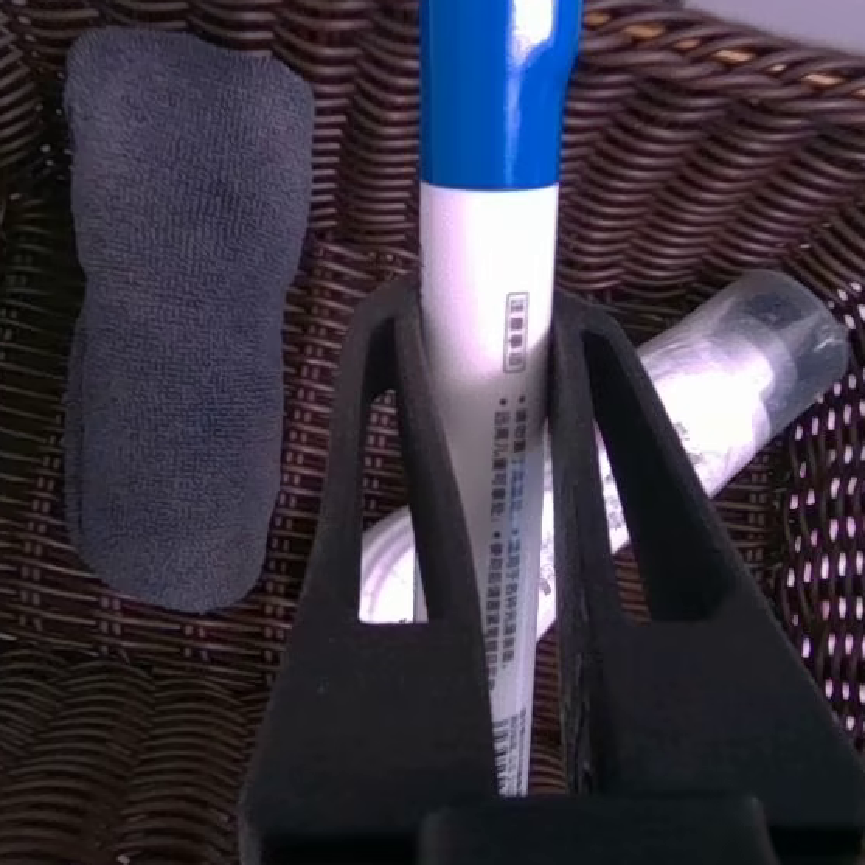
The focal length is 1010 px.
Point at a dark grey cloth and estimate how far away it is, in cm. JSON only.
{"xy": [187, 111], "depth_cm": 21.7}
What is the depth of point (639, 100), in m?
0.225
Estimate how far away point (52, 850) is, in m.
0.177
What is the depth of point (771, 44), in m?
0.216
